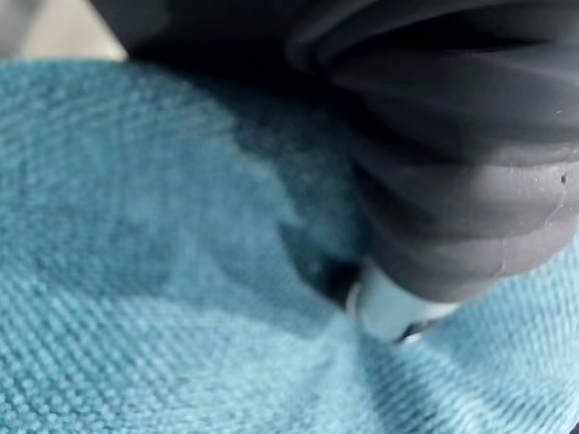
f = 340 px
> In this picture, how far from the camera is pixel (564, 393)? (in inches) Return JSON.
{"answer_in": 3.4}
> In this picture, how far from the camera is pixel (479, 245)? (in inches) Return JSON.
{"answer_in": 2.3}
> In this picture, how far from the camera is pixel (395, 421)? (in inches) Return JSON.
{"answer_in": 3.5}
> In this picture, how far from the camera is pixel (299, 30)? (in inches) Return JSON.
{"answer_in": 2.6}
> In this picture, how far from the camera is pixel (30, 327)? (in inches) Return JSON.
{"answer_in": 3.1}
